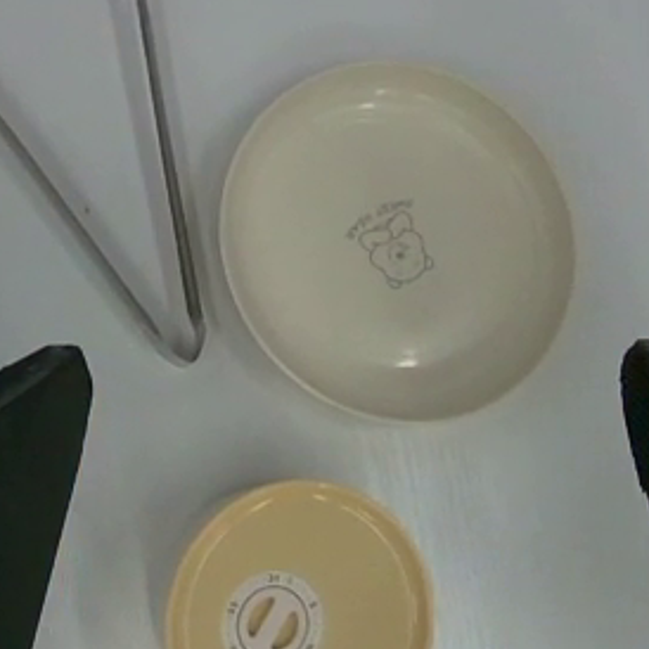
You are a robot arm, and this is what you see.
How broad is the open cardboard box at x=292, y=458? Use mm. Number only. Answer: not in this picture
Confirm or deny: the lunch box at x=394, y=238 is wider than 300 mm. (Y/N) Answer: N
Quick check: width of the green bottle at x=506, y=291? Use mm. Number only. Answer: not in view
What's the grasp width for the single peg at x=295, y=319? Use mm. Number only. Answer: single peg not found
